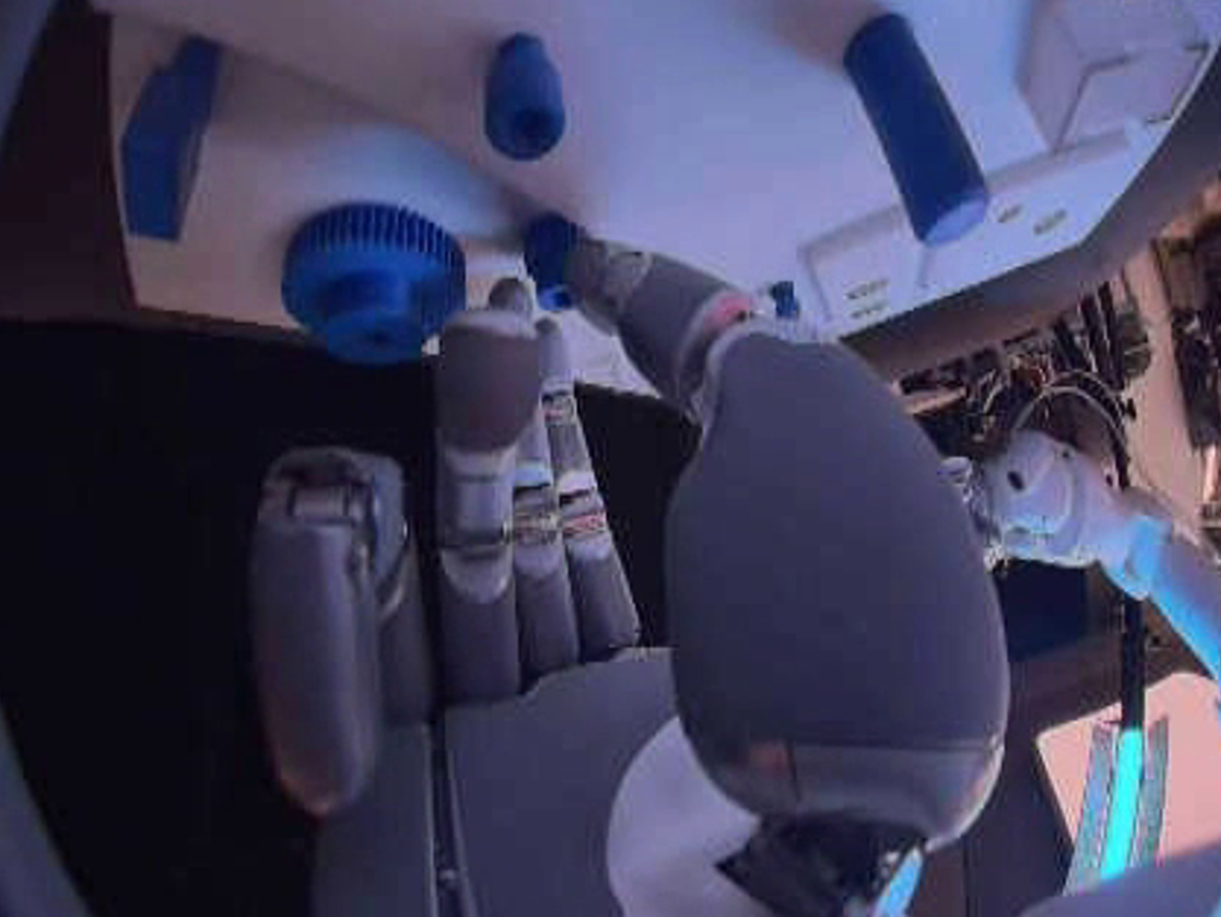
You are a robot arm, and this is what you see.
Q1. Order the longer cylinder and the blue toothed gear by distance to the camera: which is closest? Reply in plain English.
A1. The longer cylinder sits closer.

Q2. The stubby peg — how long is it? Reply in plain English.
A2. close to 19 millimeters

